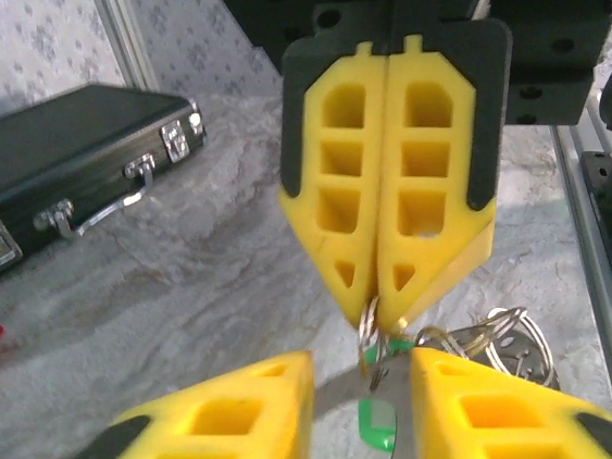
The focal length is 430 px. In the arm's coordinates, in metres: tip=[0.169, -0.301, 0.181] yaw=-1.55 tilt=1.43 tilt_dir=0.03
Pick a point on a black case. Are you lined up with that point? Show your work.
Black case: at (83, 152)
Where the gripper would land if lowered straight down: below the picture
Gap right in the picture ~ -0.270 m
Gap up in the picture ~ 0.306 m
Picture right, in the arm's axes = (cos(yaw), sin(yaw)) = (cos(-1.55), sin(-1.55)) = (0.021, -1.000)
Picture up, in the arm's axes = (-sin(yaw), cos(yaw)) = (1.000, 0.021)
Move = gap right * picture right + gap up * picture up = -0.270 * (0.021, -1.000) + 0.306 * (1.000, 0.021) = (0.300, 0.276) m
Goal = tip + move = (0.169, -0.301) + (0.300, 0.276) = (0.469, -0.025) m
Length of the move = sqrt(0.300**2 + 0.276**2) = 0.408 m
Lined up (within 0.02 m)? 0.408 >= 0.02, so no
